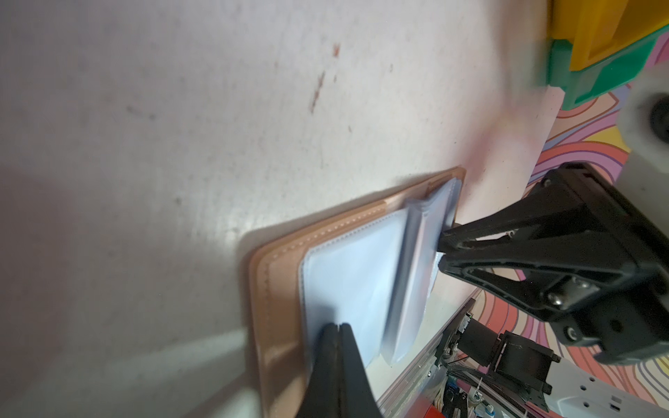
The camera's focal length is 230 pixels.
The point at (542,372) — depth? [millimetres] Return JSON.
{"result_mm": 347}
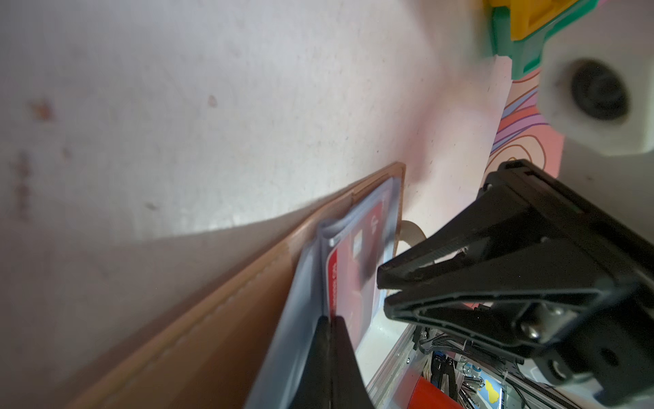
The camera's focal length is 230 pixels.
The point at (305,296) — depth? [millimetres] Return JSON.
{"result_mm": 86}
